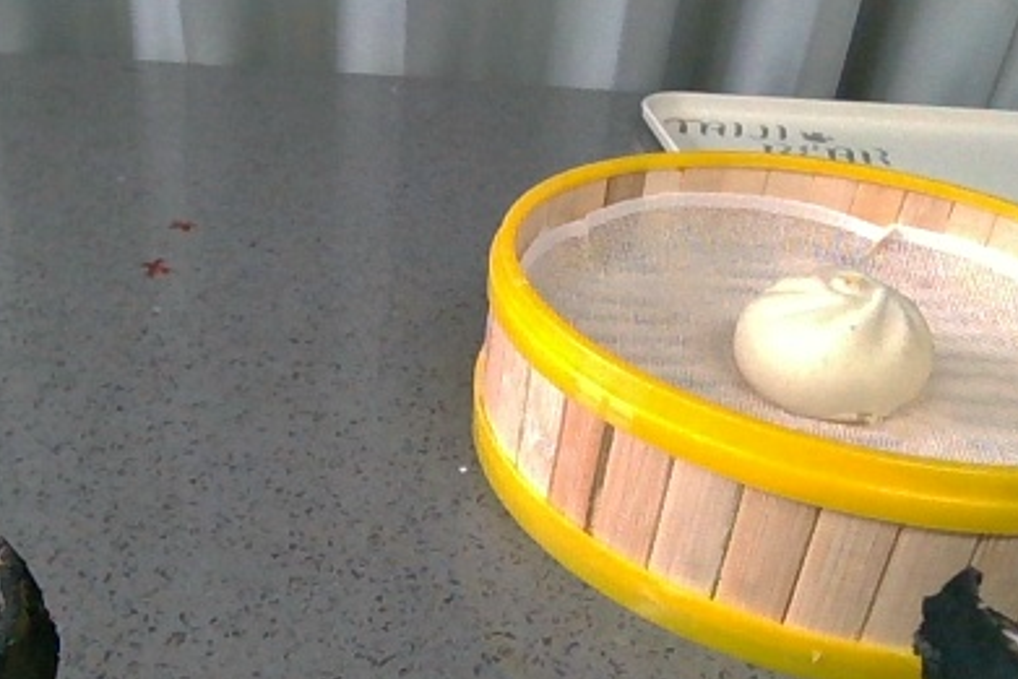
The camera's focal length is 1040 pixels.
Does the cream-white bun need moving right or left to be centred horizontally in the frame? Answer: Left.
State which way the yellow-rimmed wooden steamer basket at (784,542) must move sideways for it to be horizontally centred in the photo. Answer: Left.
Toward the cream-white bun, does the yellow-rimmed wooden steamer basket at (784,542) need to move up or down in the image? Answer: Up.
